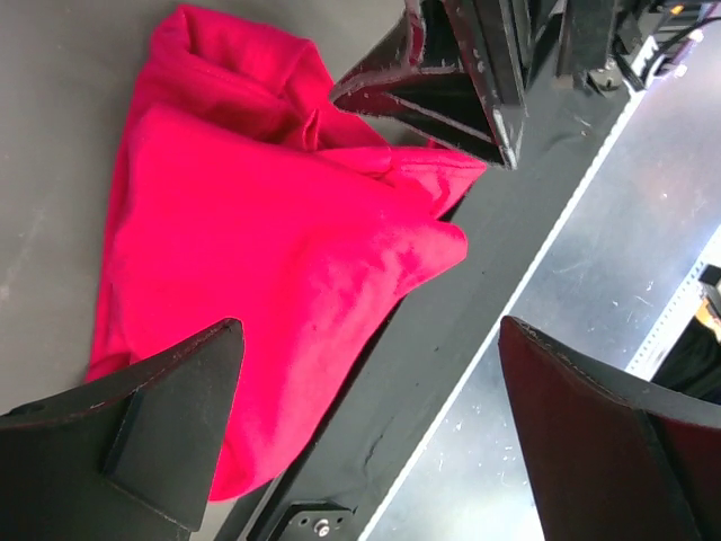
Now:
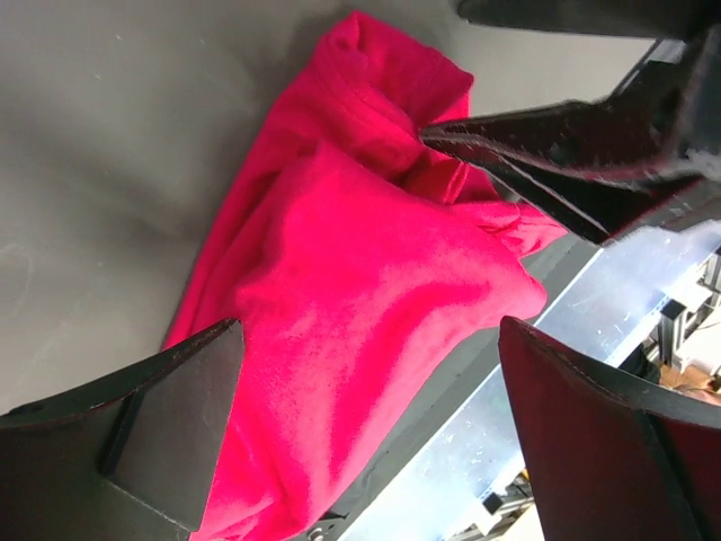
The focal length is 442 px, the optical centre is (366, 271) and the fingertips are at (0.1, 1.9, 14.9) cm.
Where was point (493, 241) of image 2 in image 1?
[377, 184]
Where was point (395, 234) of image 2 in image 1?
[262, 183]
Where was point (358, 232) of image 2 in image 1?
[221, 180]
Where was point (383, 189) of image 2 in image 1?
[239, 142]
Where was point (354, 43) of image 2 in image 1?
[182, 28]
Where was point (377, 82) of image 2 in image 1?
[216, 58]
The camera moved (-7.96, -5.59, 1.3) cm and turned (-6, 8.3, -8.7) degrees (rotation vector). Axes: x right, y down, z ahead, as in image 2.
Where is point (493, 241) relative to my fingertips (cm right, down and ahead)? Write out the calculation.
In image 1: (377, 184)
Lens distortion: small
Corrected for the turn = (377, 184) rotated by (6, -8.3, 8.7) degrees = (329, 132)
Disparity in x = 329 - 493 = -164 px
Pixels from centre = 329 - 366 = -37 px
Depth = (focal length * move right - pixels from centre * move ahead) / disparity = (442 * (-7.96) - (-37) * 1.3) / (-164) = (-3518.32 - (-48.1)) / (-164) = -3470.22 / (-164) = 21.2 cm
Right of the camera = (x - centre x) * depth / focal length = (493 - 366) * 21.2 / 442 = 6.1 cm
Down from the camera = (y - centre y) * depth / focal length = (241 - 271) * 21.2 / 442 = -1.4 cm
Offset = (right, down, depth) - fingertips = (6.1, -1.4, 21.2) - (0.1, 1.9, 14.9) = (6.0, -3.3, 6.3) cm
Between the fingers? no
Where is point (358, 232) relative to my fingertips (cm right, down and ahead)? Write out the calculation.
In image 1: (221, 180)
Lens distortion: small
Corrected for the turn = (221, 180) rotated by (6, -8.3, 8.7) degrees = (161, 95)
Disparity in x = 161 - 358 = -197 px
Pixels from centre = 161 - 366 = -205 px
Depth = (focal length * move right - pixels from centre * move ahead) / disparity = (442 * (-7.96) - (-205) * 1.3) / (-197) = (-3518.32 - (-266.5)) / (-197) = -3251.82 / (-197) = 16.5 cm
Right of the camera = (x - centre x) * depth / focal length = (358 - 366) * 16.5 / 442 = -0.3 cm
Down from the camera = (y - centre y) * depth / focal length = (232 - 271) * 16.5 / 442 = -1.5 cm
Offset = (right, down, depth) - fingertips = (-0.3, -1.5, 16.5) - (0.1, 1.9, 14.9) = (-0.4, -3.4, 1.6) cm
Between the fingers? no
